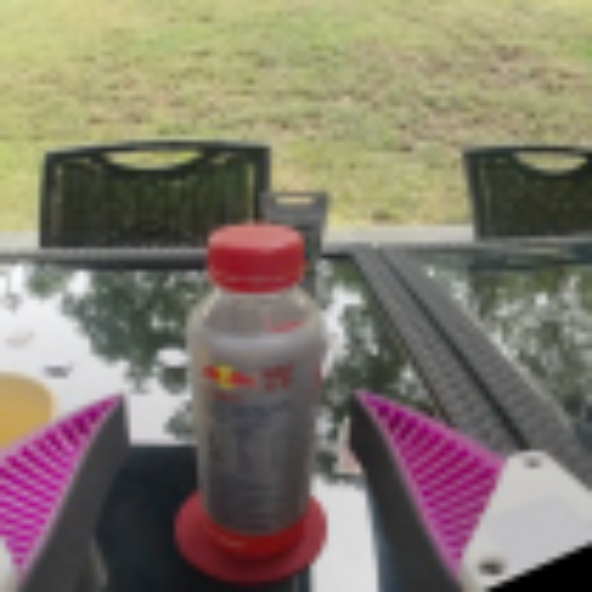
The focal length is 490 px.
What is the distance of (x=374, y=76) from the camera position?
338.6 centimetres

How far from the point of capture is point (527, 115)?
3.380 m

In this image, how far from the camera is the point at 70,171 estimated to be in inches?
36.18

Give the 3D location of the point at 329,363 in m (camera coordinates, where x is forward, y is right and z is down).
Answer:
(0.463, 0.033, 0.064)

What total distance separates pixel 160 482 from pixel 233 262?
194 millimetres

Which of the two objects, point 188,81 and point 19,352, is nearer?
point 19,352

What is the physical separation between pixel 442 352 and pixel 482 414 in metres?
0.102

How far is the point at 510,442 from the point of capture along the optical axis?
33.6 centimetres

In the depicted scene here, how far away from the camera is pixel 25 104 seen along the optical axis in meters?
3.107

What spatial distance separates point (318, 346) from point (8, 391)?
0.193m

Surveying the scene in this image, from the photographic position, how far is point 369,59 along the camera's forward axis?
345.4cm

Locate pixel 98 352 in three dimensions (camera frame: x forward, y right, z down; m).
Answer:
(0.462, -0.192, 0.061)

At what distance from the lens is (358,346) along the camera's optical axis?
49.1 cm

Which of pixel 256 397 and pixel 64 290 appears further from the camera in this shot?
pixel 64 290

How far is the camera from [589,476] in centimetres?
28.3

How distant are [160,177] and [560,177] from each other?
2.802 ft

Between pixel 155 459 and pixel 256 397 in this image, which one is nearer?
pixel 256 397

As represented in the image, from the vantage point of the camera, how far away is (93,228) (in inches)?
35.89

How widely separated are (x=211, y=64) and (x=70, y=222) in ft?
9.461

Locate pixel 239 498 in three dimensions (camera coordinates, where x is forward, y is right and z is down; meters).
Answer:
(0.228, -0.024, 0.101)

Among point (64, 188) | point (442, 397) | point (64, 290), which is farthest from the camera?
point (64, 188)

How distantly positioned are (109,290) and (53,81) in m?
3.460

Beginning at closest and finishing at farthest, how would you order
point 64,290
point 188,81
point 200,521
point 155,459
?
point 200,521 < point 155,459 < point 64,290 < point 188,81
